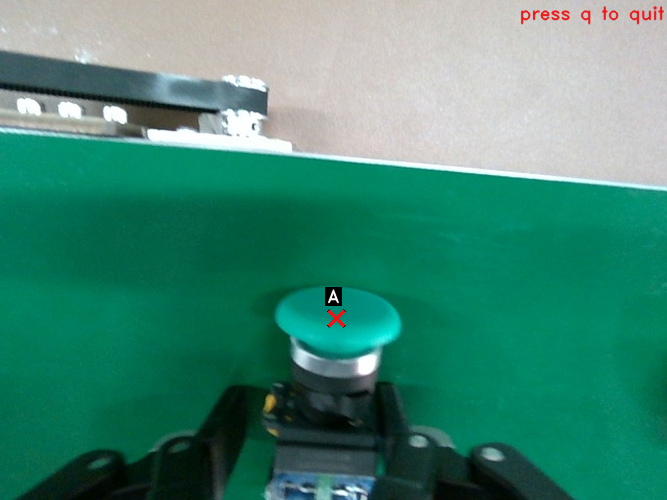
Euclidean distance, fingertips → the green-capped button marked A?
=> Measured at the fingertips, my distance to the green-capped button marked A is 6.1 centimeters.
